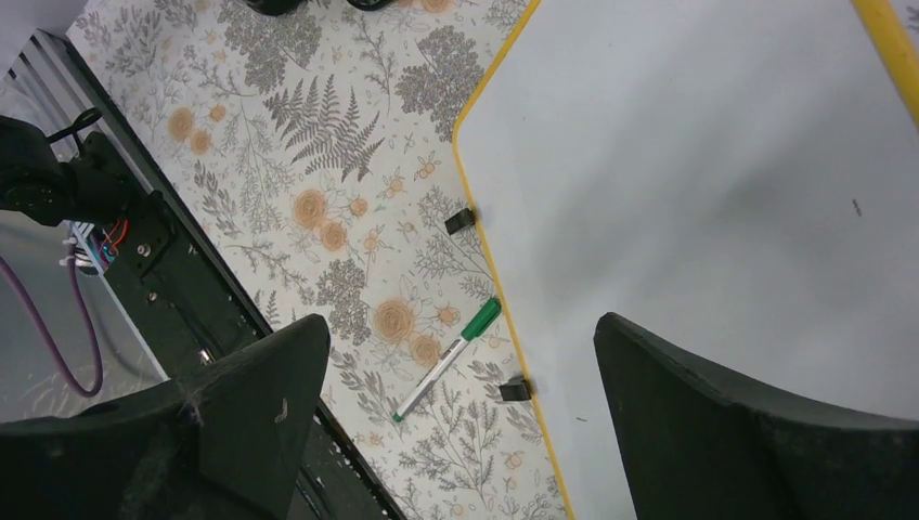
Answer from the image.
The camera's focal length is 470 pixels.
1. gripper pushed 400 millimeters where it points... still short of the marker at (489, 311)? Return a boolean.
false
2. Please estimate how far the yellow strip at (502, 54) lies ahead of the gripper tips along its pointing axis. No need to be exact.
222 millimeters
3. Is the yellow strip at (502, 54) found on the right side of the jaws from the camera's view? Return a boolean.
true
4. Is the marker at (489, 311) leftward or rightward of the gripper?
right
